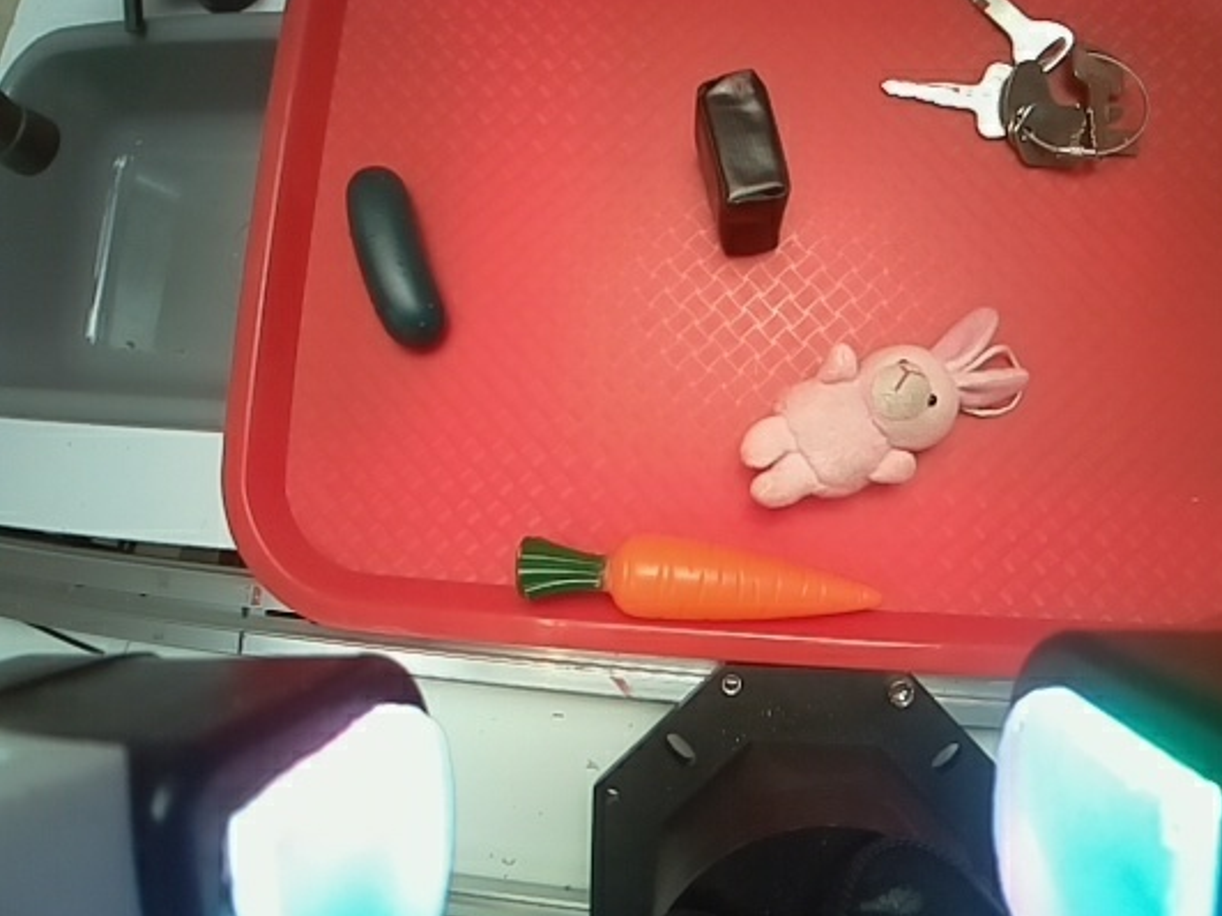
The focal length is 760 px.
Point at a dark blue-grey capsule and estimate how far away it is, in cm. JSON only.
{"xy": [396, 258], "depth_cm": 27.3}
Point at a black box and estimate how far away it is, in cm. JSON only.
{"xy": [742, 159], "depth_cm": 25.1}
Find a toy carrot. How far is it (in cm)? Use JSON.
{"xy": [703, 576], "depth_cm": 25.2}
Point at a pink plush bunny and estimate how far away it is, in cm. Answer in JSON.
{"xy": [882, 420], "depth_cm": 24.9}
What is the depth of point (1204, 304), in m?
0.28
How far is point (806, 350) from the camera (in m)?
0.28
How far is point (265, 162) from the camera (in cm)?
28.6
